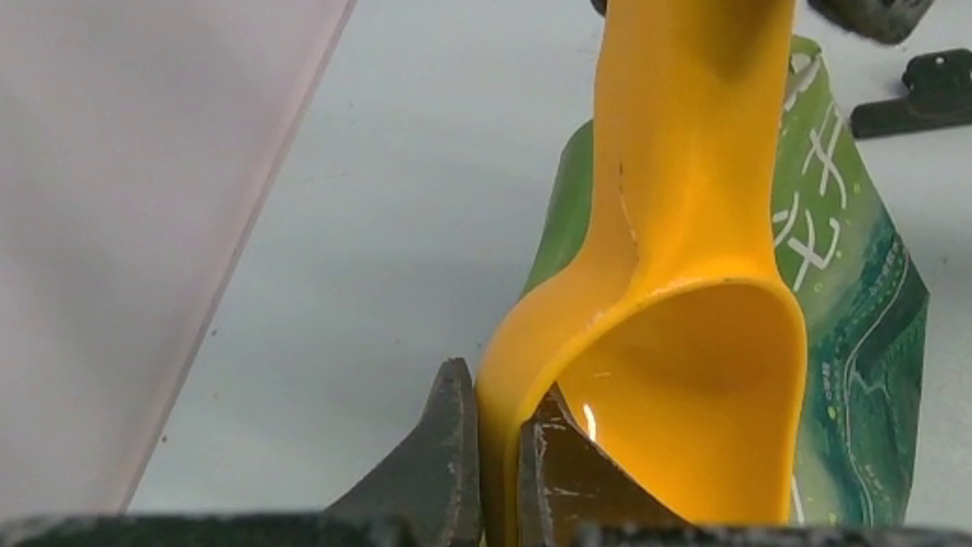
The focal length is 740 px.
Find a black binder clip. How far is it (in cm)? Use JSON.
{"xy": [944, 98], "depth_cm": 43.2}
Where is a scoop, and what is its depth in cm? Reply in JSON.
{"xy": [669, 332], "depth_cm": 13.2}
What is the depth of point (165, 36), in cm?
51.5
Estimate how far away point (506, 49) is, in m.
0.571
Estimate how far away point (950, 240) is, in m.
0.418
